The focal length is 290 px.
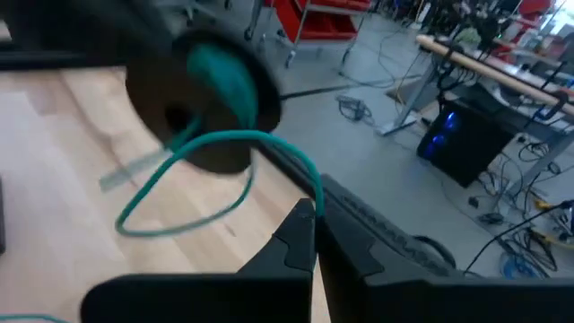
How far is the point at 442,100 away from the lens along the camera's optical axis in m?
2.213

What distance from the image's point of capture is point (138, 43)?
0.137 meters

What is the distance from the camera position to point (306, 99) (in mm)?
2524

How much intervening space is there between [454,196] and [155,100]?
221.0cm

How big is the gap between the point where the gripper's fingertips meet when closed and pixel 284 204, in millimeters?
275

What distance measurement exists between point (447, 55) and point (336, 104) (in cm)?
97.9

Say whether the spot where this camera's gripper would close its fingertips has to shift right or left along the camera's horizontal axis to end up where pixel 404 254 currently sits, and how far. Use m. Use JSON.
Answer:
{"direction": "right", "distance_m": 0.134}

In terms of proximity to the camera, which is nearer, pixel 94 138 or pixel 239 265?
pixel 239 265

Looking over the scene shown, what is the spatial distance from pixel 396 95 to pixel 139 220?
330.6 cm

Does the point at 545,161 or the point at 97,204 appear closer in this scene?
the point at 97,204

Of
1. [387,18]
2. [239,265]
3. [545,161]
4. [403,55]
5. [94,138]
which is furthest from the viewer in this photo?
[387,18]

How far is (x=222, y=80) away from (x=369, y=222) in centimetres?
31.5

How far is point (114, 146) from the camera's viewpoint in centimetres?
36.8

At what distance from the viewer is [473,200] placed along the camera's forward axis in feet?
6.595

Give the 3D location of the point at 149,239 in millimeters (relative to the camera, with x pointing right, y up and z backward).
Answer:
(-139, -76, -287)

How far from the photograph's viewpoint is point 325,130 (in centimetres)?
219.2

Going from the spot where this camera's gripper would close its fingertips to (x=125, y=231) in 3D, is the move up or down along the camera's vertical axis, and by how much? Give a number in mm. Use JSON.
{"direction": "down", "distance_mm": 45}

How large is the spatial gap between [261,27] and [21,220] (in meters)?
3.422

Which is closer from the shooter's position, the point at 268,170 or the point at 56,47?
the point at 56,47

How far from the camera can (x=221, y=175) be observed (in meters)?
0.149

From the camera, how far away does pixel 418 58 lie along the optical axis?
412.8 cm

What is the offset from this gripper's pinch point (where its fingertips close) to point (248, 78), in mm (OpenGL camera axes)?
(-28, 57, -21)

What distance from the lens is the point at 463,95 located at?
214.6 cm

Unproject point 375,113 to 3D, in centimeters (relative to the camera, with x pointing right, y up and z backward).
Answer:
(81.9, 46.9, -274.0)

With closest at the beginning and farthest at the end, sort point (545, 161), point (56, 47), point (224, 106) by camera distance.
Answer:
point (224, 106)
point (56, 47)
point (545, 161)

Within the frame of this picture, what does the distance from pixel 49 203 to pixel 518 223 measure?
8.019ft

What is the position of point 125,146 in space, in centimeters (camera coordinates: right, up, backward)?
(-21.2, 2.1, -37.4)
